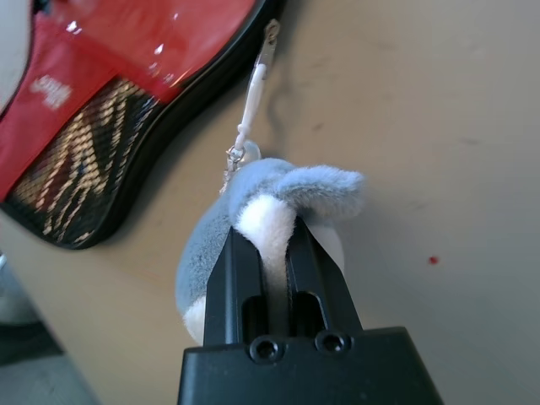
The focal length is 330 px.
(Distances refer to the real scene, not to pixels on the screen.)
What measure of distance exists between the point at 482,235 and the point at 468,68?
0.292ft

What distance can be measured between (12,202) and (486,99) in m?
0.34

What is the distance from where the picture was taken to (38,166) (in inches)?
9.88

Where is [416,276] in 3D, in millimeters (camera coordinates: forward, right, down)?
(185, 84, 41)

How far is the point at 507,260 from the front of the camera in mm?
171

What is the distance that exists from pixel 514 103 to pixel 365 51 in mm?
82

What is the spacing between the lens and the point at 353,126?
0.19 meters

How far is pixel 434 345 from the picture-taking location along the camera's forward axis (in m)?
0.18

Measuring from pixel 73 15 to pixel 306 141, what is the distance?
0.19m

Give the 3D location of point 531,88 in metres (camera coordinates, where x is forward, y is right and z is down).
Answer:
(0.166, 0.134, -0.058)

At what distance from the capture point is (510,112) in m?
0.17

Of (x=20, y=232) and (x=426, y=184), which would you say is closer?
(x=426, y=184)

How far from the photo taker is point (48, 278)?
274mm

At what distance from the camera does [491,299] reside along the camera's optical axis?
0.569ft

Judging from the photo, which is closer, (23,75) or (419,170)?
(419,170)

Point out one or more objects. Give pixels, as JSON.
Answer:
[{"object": "thin white cord", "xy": [252, 100]}, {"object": "grey plush charm", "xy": [295, 190]}]

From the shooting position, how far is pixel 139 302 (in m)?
0.25
